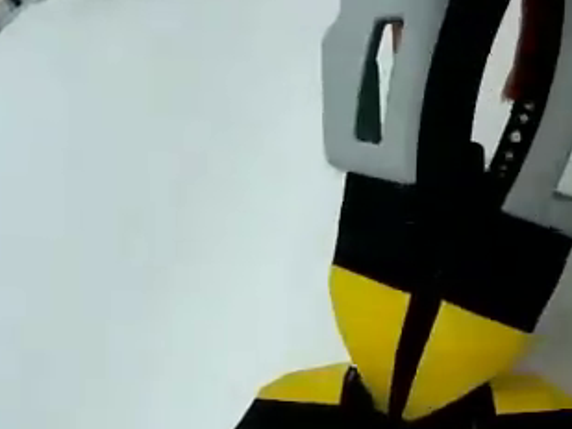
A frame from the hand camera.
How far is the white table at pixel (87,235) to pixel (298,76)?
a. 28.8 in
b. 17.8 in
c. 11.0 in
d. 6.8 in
d
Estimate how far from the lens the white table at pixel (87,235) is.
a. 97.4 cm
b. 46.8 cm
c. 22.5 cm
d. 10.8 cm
c
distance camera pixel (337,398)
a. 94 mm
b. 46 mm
a
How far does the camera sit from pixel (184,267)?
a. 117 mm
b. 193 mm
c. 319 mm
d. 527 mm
b
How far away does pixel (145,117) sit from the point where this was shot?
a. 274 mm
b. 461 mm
a
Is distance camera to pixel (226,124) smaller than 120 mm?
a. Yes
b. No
b
